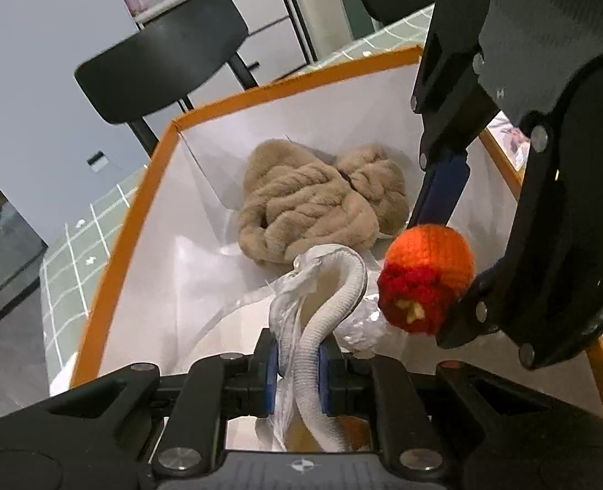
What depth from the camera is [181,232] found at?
0.961 ft

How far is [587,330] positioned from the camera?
0.251 ft

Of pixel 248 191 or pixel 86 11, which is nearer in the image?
pixel 248 191

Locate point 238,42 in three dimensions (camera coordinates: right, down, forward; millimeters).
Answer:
(-152, -487, 897)

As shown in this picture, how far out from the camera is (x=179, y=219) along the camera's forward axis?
0.959 ft

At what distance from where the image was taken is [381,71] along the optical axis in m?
0.285

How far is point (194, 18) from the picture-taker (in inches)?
31.06

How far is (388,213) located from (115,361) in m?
0.196

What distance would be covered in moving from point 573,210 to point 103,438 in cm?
10.6

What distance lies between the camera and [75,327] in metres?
0.350

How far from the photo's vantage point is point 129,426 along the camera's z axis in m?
0.073

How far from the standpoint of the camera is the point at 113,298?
8.05 inches

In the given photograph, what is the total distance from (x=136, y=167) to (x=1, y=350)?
1.134 meters

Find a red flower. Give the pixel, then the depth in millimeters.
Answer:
[429,276], 148 millimeters

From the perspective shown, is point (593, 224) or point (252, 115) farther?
point (252, 115)

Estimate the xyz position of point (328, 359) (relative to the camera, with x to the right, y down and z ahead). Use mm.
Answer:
(7, 31, 109)

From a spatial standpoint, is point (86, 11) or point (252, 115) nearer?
point (252, 115)

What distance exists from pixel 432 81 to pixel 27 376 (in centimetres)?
182.9

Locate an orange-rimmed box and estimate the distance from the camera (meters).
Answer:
(124, 232), 0.228 meters
